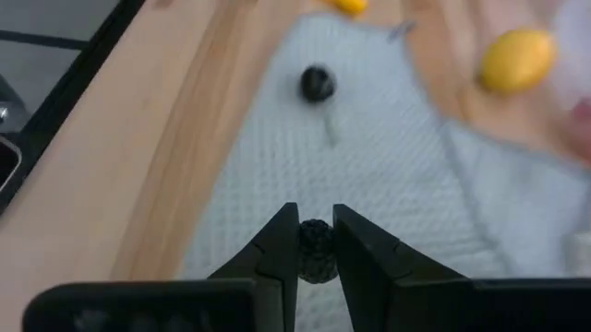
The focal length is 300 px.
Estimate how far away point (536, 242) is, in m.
0.160
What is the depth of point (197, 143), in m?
0.185
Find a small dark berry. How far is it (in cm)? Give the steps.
Position in the image: (317, 261)
Edge pixels: (317, 219), (317, 283)
Size in pixels = 283 - 219 = 64 px
Physical size ≈ 2.2 cm
Depth = focal length × physical size / size in pixels = 300 × 2.2 / 64 = 10.3 cm
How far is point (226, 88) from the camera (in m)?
0.211
